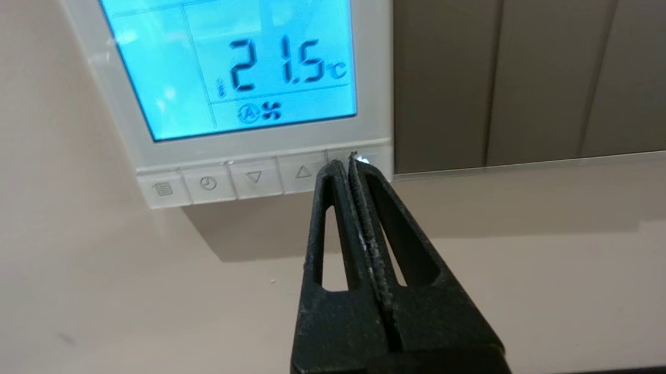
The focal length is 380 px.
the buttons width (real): 0.016 m
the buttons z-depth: 0.131 m
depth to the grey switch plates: 0.111 m
